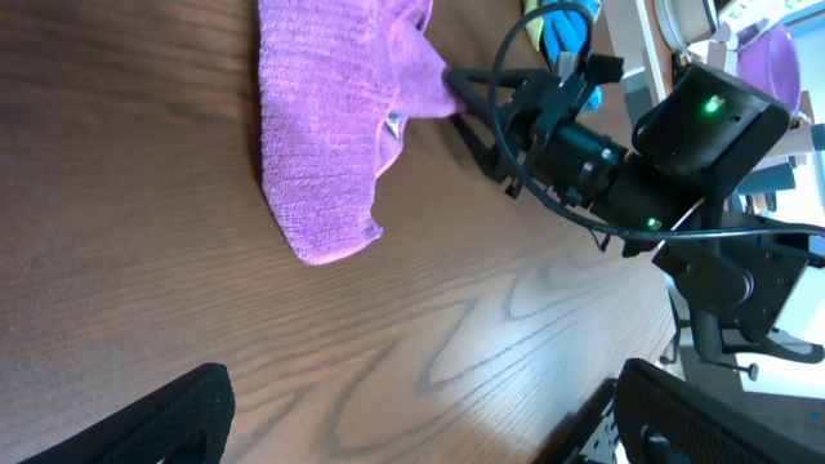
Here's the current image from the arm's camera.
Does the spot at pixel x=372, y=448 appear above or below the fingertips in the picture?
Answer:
below
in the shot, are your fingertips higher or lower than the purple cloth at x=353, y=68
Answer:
lower
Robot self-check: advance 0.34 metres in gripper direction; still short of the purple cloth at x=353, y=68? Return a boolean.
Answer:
false
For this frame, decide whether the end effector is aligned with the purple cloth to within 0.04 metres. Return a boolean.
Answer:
false
